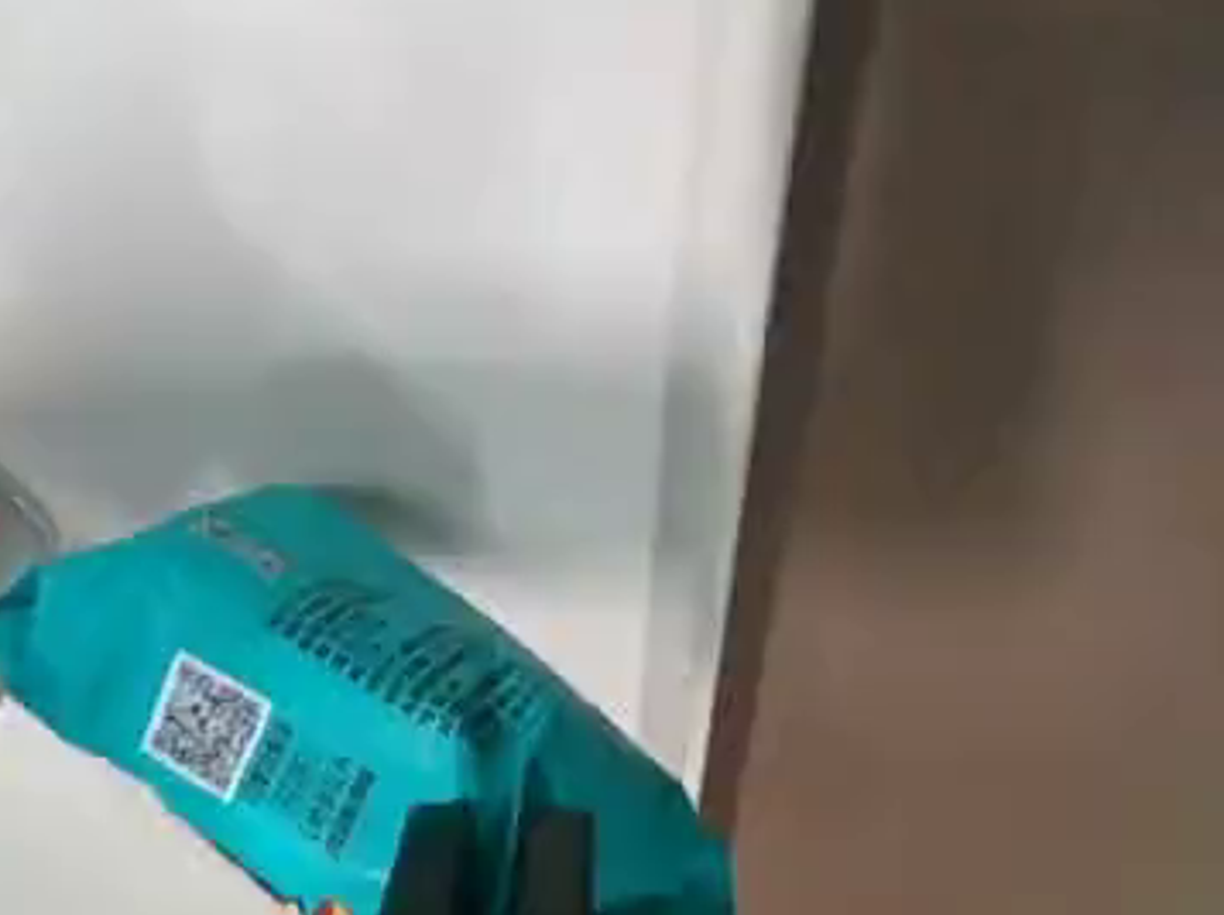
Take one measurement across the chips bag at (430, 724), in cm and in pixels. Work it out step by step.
Actual span: about 4.2 cm
Edge pixels: (297, 905), (503, 627)
Span in pixels = sqrt((503 - 297)^2 + (905 - 627)^2) = 346 px
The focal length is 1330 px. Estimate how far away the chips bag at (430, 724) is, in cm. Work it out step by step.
Depth = focal length * actual span / span in pixels = 1330 * 4.2 / 346 = 16.1 cm
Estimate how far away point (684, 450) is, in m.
0.21
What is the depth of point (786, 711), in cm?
25.4
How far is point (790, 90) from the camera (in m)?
0.17
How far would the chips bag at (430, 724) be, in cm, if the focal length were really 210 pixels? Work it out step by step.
Depth = focal length * actual span / span in pixels = 210 * 4.2 / 346 = 2.5 cm
